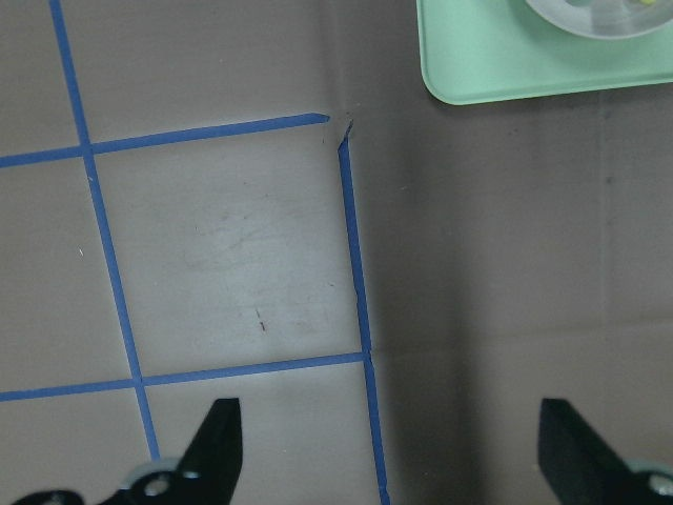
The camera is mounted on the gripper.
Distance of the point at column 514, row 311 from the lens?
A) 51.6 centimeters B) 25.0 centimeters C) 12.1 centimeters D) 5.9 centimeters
A
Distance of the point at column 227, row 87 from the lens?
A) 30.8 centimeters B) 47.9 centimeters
B
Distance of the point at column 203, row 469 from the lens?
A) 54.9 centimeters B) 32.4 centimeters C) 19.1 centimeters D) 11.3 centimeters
D
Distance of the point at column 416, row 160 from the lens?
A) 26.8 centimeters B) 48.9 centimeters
B
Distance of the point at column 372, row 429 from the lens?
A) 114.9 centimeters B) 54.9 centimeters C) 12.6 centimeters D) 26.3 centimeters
B
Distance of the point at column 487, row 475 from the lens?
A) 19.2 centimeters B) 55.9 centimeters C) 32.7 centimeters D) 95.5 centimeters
B
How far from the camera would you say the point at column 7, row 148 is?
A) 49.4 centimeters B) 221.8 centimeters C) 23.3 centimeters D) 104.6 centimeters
A
